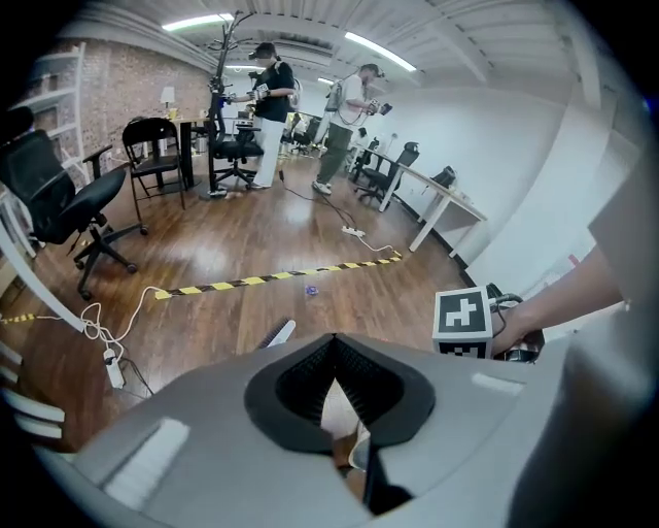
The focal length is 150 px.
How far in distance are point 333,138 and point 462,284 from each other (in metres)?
2.506

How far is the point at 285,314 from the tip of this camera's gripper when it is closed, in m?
0.736

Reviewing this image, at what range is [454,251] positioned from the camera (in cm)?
193.1

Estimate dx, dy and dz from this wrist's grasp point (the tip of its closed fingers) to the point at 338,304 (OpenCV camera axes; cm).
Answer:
(4.1, 21.8, 79.5)

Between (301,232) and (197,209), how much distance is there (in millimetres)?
982

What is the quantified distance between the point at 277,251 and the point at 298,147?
4.662 meters

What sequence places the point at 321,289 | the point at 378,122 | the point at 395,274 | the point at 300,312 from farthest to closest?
the point at 378,122
the point at 395,274
the point at 321,289
the point at 300,312

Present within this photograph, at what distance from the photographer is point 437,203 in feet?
7.454

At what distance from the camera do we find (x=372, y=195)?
2.569 meters

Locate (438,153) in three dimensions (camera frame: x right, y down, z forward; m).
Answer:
(1.931, -1.901, 2.126)

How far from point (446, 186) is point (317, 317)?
266.4 cm

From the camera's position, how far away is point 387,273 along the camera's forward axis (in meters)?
1.256

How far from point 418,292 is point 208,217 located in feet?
6.194

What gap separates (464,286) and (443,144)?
2.407 meters

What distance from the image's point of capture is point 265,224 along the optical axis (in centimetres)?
124.1

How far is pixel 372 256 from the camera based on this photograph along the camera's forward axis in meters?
1.364

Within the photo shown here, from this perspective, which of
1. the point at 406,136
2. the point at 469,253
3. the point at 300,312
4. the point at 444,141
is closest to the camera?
the point at 300,312

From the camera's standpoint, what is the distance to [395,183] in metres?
1.997

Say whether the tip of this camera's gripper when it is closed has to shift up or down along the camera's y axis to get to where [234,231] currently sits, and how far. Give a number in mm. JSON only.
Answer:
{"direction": "up", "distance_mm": 266}

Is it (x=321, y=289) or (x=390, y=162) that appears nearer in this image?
(x=321, y=289)

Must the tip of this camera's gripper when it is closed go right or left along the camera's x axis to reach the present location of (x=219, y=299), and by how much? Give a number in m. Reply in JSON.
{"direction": "left", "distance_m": 0.579}

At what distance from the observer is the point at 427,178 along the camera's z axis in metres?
1.428

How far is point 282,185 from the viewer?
194.3 centimetres

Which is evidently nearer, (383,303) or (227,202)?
(383,303)

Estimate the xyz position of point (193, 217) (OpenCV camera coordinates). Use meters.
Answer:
(-1.147, -0.354, 1.031)

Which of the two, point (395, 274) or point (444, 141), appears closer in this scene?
point (395, 274)

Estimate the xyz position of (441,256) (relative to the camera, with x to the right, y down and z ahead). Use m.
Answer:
(1.543, -0.043, 1.894)
